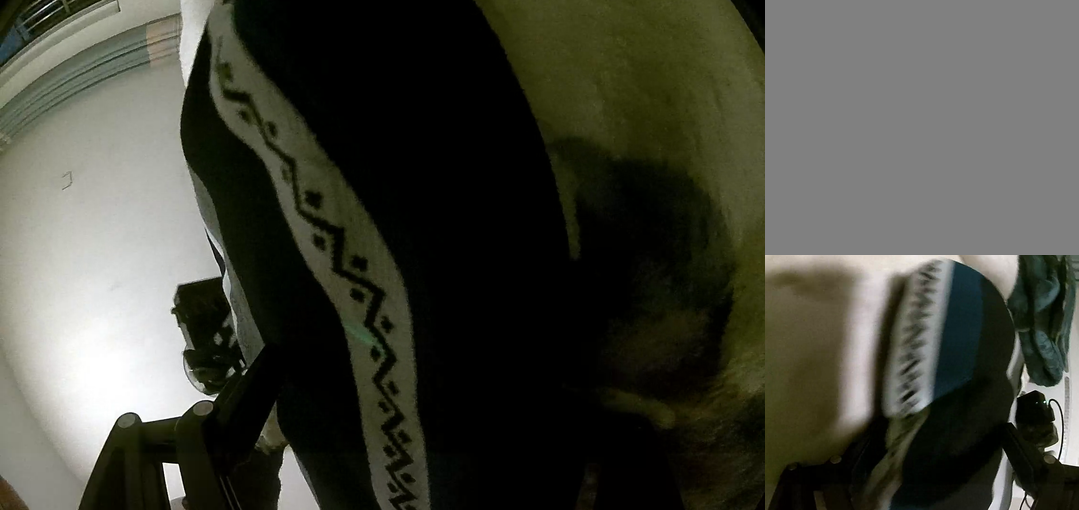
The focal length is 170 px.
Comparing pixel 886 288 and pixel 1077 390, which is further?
pixel 1077 390

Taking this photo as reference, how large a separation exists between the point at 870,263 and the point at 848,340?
59 mm

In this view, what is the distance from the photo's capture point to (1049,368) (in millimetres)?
725

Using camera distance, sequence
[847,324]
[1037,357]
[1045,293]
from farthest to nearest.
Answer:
1. [1037,357]
2. [1045,293]
3. [847,324]

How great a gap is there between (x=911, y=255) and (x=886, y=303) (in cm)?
6.2

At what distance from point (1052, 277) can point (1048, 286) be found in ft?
0.219

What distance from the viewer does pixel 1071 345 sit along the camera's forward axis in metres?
0.864

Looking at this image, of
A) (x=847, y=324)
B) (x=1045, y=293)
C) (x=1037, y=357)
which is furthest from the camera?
(x=1037, y=357)

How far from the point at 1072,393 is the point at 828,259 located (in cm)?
130.1

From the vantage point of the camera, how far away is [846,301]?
0.286 ft

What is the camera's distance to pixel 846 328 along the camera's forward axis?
0.090 meters

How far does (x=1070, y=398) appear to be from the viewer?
80.2cm

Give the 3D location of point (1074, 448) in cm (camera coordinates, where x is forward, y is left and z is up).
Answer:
(70.1, -97.9, -45.2)

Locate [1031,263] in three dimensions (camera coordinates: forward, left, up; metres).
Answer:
(0.369, -0.350, 0.398)

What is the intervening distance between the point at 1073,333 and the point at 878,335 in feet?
4.741

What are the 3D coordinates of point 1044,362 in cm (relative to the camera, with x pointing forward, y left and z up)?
(71.4, -63.7, 10.2)

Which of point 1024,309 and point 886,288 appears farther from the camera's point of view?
point 1024,309

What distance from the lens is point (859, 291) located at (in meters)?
0.093

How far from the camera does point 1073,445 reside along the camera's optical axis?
71.4 centimetres

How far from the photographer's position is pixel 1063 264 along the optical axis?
0.336 metres

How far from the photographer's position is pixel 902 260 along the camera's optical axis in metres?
0.116

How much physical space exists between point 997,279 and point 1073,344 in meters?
1.193

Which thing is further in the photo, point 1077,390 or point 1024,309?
point 1077,390
